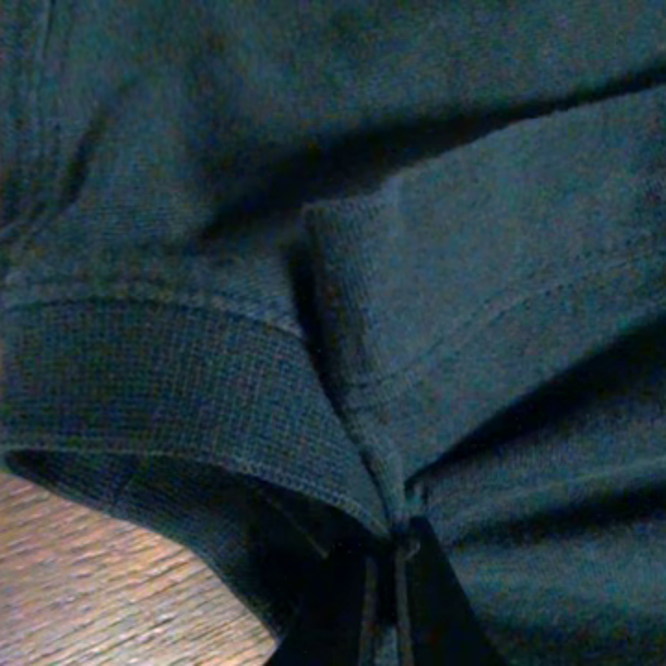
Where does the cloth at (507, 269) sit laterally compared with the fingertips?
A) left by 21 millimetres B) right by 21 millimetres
B

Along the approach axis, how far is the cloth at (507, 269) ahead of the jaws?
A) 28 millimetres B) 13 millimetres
A

